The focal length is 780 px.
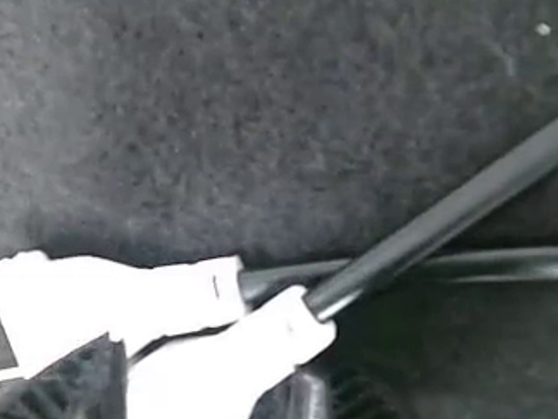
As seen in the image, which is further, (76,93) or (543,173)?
(76,93)

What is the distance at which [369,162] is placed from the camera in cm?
10.9

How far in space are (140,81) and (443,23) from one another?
43 mm

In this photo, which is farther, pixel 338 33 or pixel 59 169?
pixel 59 169

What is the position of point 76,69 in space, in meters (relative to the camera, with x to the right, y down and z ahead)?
(-0.031, -0.021, 0.119)

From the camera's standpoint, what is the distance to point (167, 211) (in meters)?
0.122

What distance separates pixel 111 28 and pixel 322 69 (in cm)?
3.2

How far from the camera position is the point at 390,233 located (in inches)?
4.37

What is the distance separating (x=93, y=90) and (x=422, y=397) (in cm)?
6.7

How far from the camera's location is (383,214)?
11.1 cm

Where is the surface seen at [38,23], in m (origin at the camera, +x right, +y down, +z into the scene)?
(-0.037, -0.028, 0.118)

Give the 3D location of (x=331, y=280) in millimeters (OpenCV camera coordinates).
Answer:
(7, 10, 113)

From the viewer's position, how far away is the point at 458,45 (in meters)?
0.101

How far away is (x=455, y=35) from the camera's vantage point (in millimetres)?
101

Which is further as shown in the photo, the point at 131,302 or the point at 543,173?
the point at 131,302

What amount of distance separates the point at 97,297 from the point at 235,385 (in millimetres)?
28

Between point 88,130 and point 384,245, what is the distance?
49mm

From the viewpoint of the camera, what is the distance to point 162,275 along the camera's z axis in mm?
124

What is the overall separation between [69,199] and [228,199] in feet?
0.093

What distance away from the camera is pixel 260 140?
113mm

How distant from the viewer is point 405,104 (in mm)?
105
